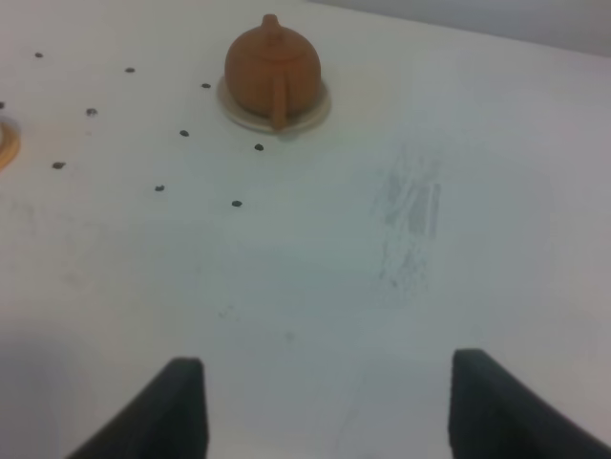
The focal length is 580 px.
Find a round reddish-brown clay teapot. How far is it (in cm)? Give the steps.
Position in the image: (272, 66)
Opposite edges: (238, 38), (309, 109)
Size in pixels = sqrt((309 - 238)^2 + (109 - 38)^2) = 100 px
Actual size ≈ 8.8 cm
Depth = focal length * actual size / size in pixels = 580 * 8.8 / 100 = 51.0 cm
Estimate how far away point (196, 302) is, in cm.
41.0
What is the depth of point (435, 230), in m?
0.471
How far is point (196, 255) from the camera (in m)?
0.435
